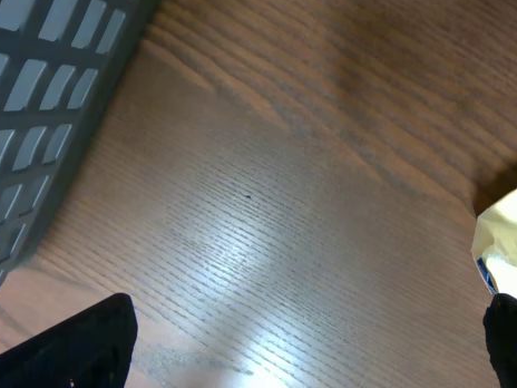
Robot self-check: advance 3 inches in gripper direction; still short of the grey slatted plastic basket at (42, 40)? Yes or no?
Yes
How far across, left or right, is the grey slatted plastic basket from the jaws in inches?
4.4 inches to the left
Quick one: in the hand's frame, is the grey slatted plastic basket up or down from the tool line, and how far in inches?
2.4 inches up
